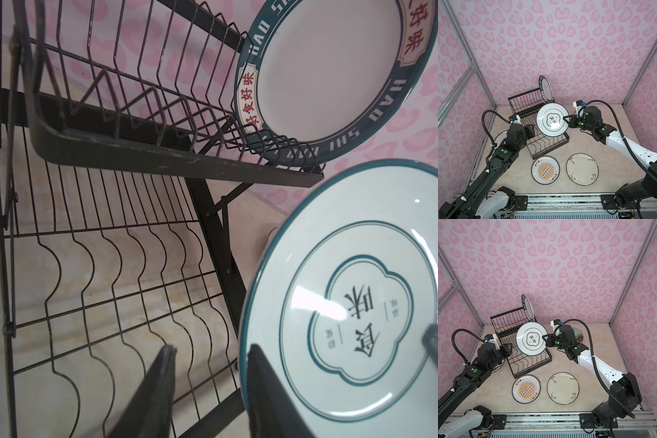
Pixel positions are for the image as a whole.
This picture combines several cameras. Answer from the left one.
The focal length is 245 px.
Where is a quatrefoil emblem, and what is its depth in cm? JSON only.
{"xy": [369, 303], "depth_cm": 16.4}
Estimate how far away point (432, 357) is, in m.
0.182
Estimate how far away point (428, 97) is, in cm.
46.3
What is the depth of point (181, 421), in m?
0.302
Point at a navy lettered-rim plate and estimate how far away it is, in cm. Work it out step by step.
Pixel: (334, 76)
Edge pixels: (235, 83), (416, 83)
Size in pixels = 416 - 235 = 181 px
Real size ≈ 18.7 cm
Distance from the camera = focal length · real size / size in pixels = 245 · 18.7 / 181 = 25.3 cm
